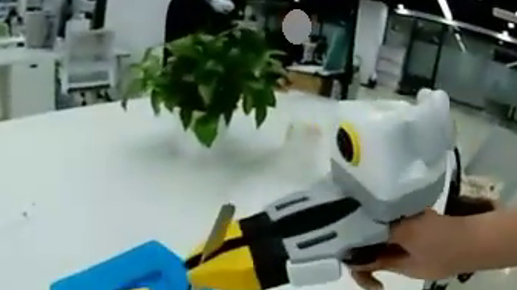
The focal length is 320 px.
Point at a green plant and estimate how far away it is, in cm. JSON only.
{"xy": [209, 75], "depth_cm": 66.0}
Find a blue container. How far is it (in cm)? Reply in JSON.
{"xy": [152, 267], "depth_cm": 41.1}
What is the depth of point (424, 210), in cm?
19.5
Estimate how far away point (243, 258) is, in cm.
19.3
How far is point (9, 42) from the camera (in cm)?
319.2
